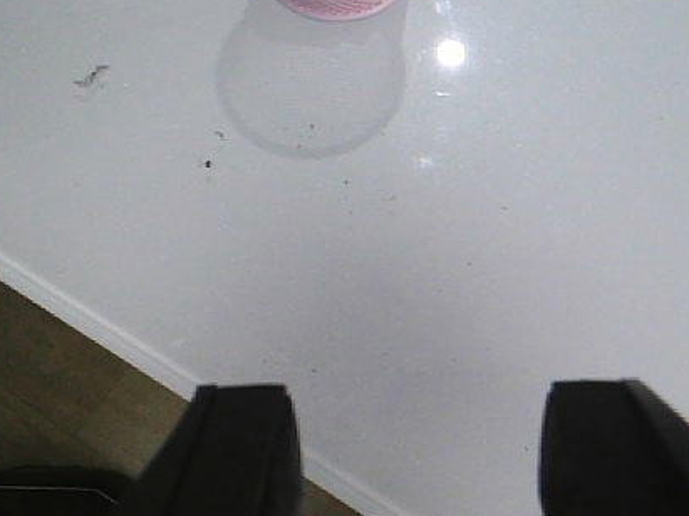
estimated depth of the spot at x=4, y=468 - 1.150 m
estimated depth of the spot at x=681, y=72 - 0.383 m
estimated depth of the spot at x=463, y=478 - 0.329 m
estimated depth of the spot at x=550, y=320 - 0.348 m
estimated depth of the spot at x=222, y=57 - 0.405 m
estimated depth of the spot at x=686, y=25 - 0.391 m
